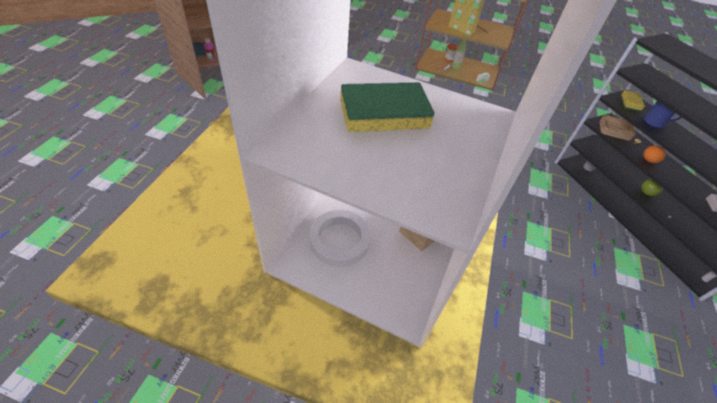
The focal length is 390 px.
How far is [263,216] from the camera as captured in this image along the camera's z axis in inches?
21.99

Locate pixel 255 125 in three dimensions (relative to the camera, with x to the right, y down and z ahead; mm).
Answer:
(-120, -88, 449)

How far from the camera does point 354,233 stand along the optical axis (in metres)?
0.712

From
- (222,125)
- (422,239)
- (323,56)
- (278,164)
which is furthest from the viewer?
(222,125)

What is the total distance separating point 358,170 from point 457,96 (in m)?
0.223

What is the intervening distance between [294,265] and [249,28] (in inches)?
15.64

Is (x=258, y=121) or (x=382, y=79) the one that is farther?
(x=382, y=79)

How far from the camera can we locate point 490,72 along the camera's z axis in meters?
2.653

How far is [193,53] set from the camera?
201.9 centimetres

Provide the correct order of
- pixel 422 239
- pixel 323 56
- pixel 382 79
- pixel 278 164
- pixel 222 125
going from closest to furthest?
pixel 278 164 < pixel 323 56 < pixel 382 79 < pixel 422 239 < pixel 222 125

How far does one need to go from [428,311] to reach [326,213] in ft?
0.806

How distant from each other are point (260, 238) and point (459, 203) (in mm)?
303

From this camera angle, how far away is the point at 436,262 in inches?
26.94

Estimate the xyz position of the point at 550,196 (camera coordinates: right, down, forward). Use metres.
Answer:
(0.967, -0.026, 1.935)

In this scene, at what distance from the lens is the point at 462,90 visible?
250.1 cm

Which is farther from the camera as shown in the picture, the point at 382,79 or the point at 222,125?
the point at 222,125

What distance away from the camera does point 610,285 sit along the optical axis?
5.316 ft

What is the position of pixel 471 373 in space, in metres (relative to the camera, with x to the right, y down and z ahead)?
(0.167, 0.255, 0.569)

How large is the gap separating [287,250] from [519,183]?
1623 mm

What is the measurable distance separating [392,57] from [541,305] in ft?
6.296

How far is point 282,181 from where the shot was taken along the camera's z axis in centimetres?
57.1

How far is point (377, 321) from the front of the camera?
1.981ft
